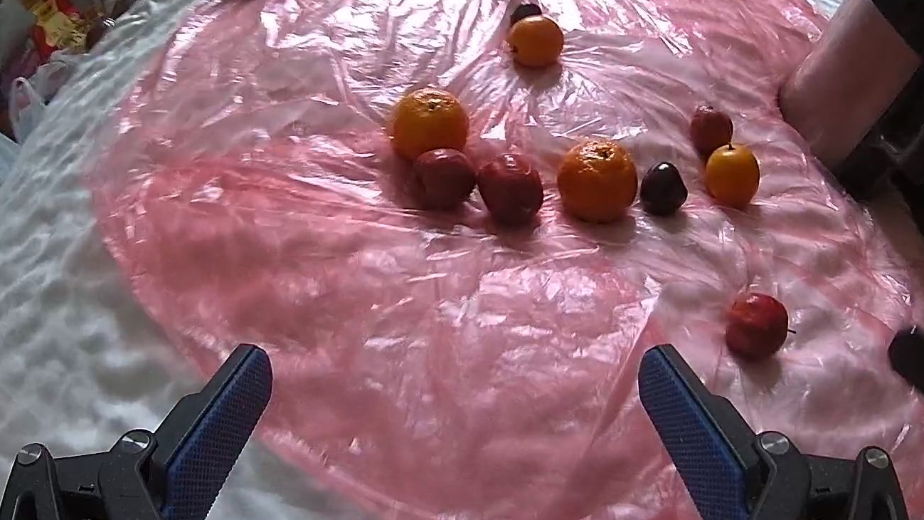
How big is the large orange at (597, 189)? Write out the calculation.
True size ≈ 4.4 cm
Endpoints: (597, 139), (597, 222)
Apparent size = 222 - 139 = 83 px
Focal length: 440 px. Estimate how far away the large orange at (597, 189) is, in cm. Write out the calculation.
Distance = focal length · true size / apparent size = 440 · 4.4 / 83 = 23.3 cm
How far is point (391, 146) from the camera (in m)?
0.250
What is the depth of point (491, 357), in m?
0.172
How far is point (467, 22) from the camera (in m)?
0.324
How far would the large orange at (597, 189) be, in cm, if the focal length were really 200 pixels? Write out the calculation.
Distance = focal length · true size / apparent size = 200 · 4.4 / 83 = 10.6 cm
